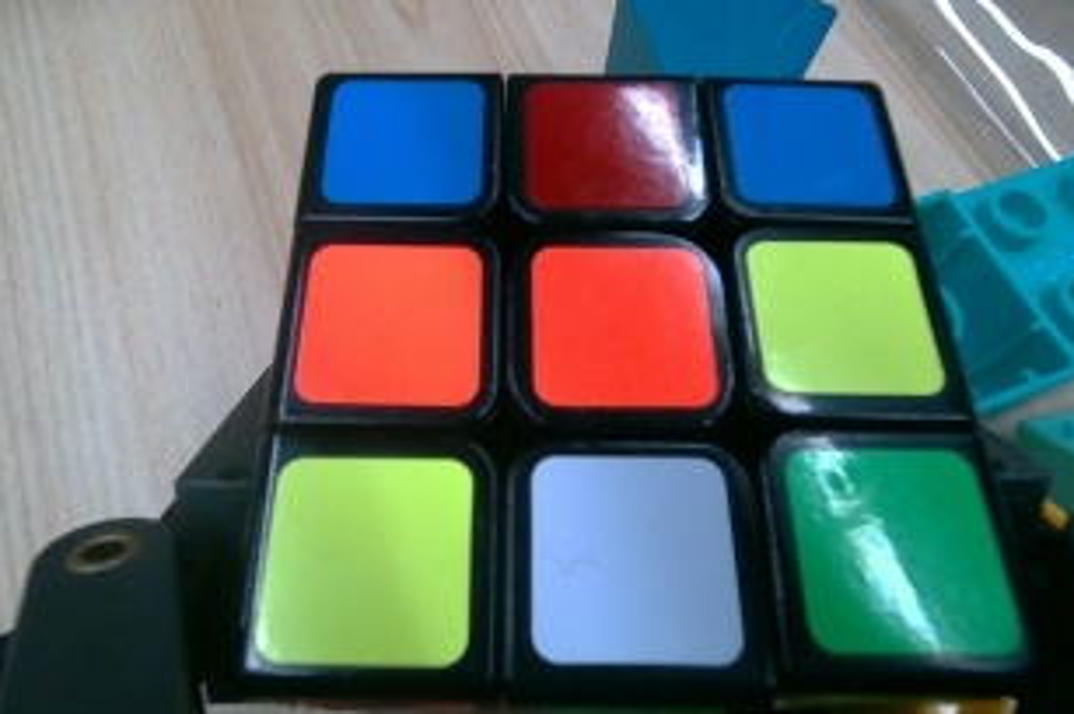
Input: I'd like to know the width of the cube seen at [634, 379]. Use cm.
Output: 6.3 cm
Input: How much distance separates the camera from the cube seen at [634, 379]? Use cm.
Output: 6.9 cm
